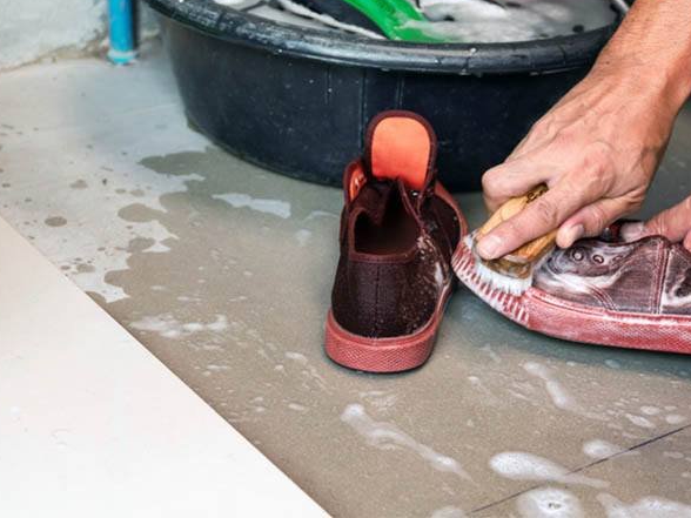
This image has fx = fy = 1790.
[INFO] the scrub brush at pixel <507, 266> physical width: 6 cm.
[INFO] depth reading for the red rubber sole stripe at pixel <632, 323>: 138 cm.
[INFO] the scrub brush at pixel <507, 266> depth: 137 cm.
